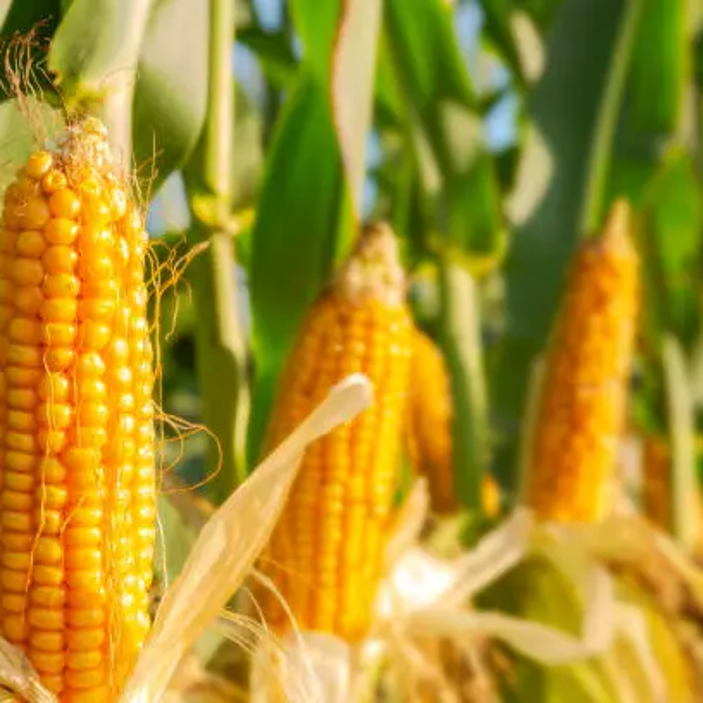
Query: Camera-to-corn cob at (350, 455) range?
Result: ~73.2 cm.
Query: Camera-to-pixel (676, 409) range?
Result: ~118.7 cm.
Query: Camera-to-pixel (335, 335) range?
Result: ~73.7 cm.
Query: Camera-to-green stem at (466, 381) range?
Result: ~99.9 cm.
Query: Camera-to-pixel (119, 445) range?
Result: ~55.6 cm.
